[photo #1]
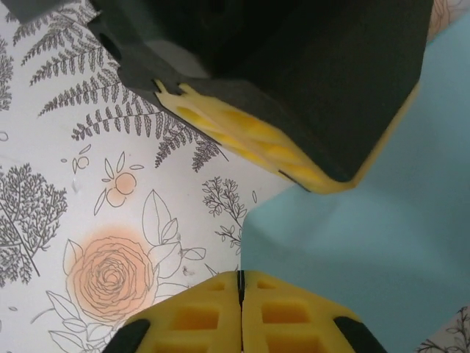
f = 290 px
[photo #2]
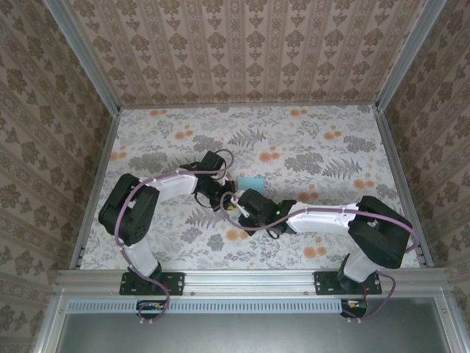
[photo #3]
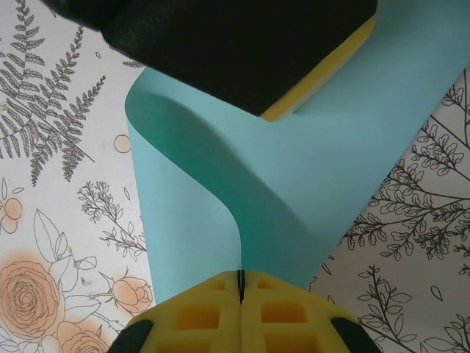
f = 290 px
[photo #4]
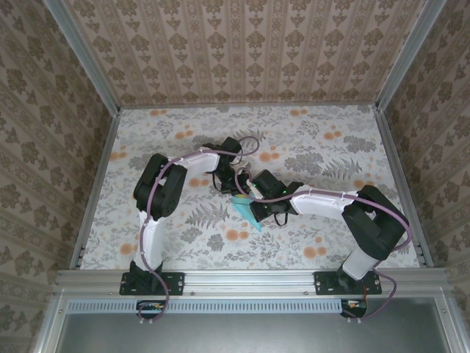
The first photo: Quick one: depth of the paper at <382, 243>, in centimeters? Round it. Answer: 12 cm
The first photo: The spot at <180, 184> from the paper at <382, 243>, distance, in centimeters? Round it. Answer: 10 cm
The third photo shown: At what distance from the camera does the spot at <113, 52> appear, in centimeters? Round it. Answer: 12 cm
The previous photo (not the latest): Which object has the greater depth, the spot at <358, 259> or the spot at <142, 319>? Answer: the spot at <358, 259>
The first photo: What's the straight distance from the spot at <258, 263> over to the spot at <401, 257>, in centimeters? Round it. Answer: 6 cm
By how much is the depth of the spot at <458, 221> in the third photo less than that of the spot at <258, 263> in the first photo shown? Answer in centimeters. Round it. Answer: 3 cm
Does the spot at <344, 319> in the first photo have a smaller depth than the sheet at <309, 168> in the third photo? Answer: yes
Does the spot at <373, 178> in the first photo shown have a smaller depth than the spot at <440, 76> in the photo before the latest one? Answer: no
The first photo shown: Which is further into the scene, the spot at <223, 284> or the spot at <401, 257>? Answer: the spot at <401, 257>
